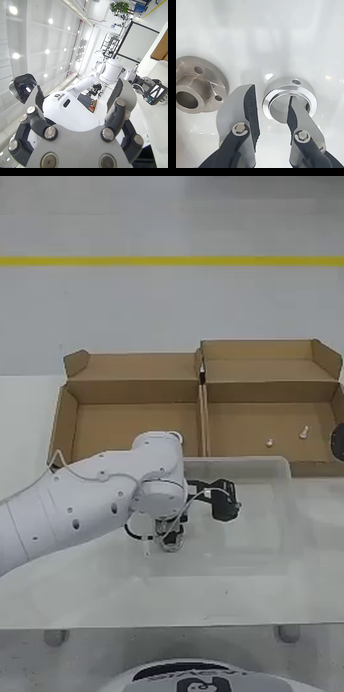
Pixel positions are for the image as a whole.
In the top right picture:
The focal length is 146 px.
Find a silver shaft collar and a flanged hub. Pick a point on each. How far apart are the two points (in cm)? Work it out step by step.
Silver shaft collar: pixel (289, 82), depth: about 12.1 cm
Flanged hub: pixel (195, 88), depth: about 11.0 cm
Offset across the image: about 7.3 cm
Depth offset = 12.1 - 11.0 = 1.1 cm
Straight-line distance = sqrt(offset across the image^2 + depth offset^2) = sqrt(7.3^2 + 1.1^2) = 7.4 cm
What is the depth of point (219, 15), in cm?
9.7
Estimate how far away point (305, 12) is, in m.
0.095
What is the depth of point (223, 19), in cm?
9.9
